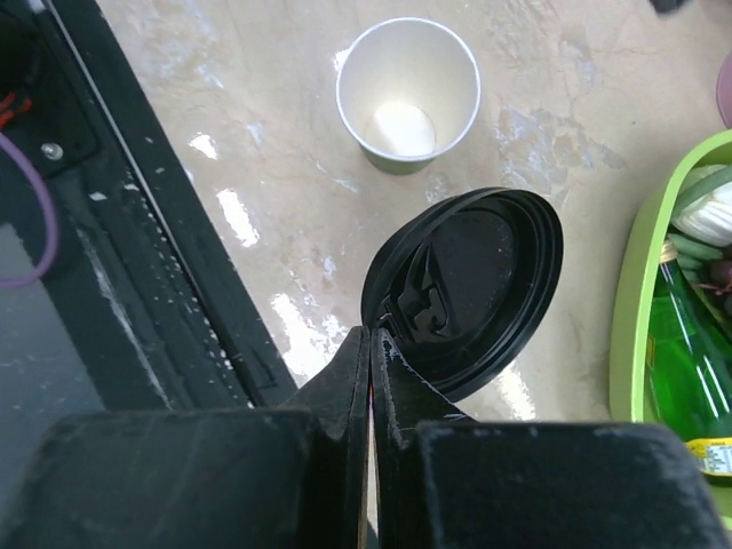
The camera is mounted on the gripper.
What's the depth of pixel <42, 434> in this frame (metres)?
0.379 metres
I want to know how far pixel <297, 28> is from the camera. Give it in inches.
15.1 inches
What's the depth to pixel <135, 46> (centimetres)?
38.4 centimetres
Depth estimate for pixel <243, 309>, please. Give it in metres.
0.388 metres
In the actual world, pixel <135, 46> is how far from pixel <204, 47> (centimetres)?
6.0 centimetres
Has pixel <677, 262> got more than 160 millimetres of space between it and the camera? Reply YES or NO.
YES
